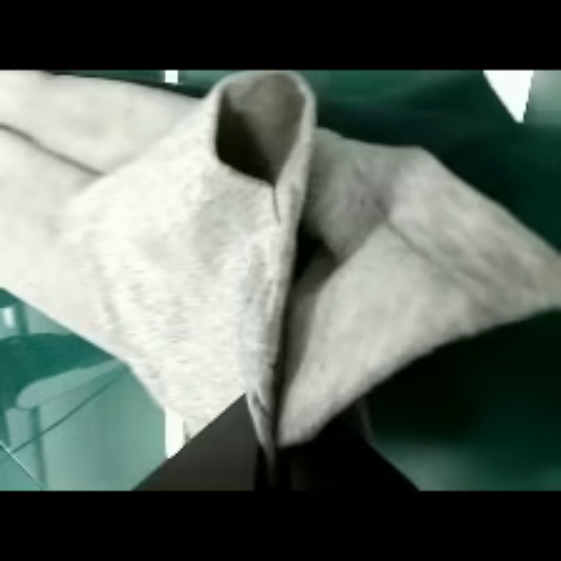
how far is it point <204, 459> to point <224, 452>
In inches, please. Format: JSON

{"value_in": 0.2}

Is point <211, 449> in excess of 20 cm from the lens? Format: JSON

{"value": false}

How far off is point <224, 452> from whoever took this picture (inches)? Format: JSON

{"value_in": 4.6}

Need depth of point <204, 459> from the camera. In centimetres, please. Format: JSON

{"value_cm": 11.5}

